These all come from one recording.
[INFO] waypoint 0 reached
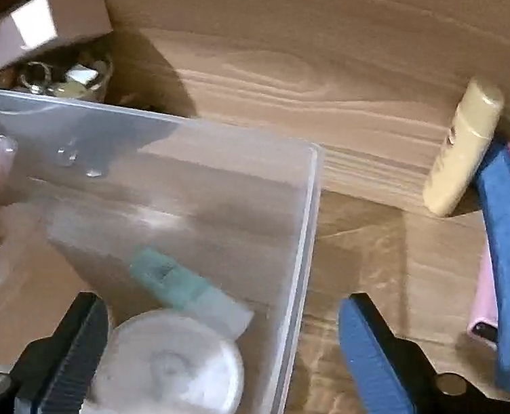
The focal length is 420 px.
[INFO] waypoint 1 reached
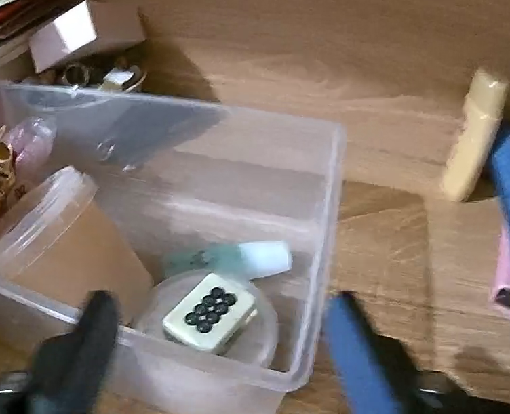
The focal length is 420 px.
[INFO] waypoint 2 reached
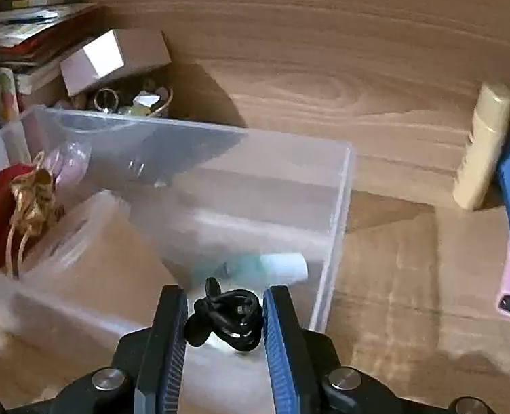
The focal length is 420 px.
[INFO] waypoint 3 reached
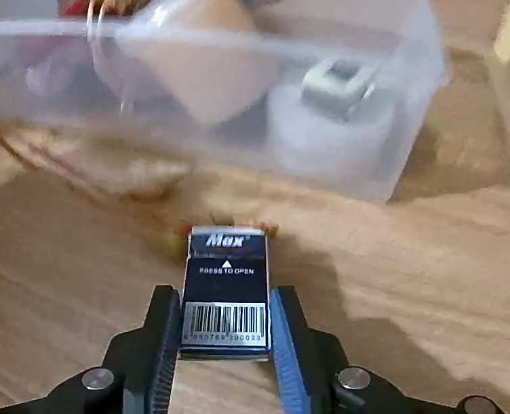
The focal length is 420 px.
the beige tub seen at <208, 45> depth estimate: 6.2 inches
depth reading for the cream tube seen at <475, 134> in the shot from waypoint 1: 10.3 inches
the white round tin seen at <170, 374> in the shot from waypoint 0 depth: 6.5 inches
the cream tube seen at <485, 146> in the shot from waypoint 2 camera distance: 10.7 inches
